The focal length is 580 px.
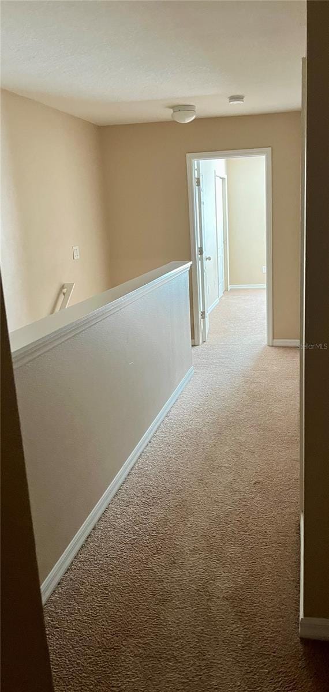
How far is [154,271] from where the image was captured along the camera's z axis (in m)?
4.27

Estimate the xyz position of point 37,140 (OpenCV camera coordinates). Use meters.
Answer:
(-0.91, -1.48, 4.16)

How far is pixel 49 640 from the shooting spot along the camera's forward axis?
2.02 m

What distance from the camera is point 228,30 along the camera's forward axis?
8.99ft

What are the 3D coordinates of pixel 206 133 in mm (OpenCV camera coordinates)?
(393, -1997, 5430)

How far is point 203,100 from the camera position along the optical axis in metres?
4.43

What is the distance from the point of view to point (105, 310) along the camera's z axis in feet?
9.23

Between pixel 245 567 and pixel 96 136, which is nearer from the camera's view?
pixel 245 567

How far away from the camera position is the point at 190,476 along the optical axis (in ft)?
10.3

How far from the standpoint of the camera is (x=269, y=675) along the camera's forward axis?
1.80 m

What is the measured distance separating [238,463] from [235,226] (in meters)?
6.44

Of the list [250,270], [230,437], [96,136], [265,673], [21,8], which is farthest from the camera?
[250,270]

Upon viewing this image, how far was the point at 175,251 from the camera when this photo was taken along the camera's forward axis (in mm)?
5773

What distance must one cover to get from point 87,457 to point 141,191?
3.65 meters

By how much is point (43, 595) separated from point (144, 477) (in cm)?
108

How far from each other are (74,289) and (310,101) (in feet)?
11.8

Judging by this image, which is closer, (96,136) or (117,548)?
(117,548)

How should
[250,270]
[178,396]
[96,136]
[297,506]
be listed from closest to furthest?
[297,506]
[178,396]
[96,136]
[250,270]

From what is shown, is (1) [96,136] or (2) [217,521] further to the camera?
(1) [96,136]

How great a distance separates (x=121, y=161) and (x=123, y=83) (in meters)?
1.95

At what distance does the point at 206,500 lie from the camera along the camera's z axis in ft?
9.48

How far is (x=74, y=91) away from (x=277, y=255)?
8.25 ft

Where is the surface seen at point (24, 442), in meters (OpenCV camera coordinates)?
(-0.50, 0.34, 2.07)
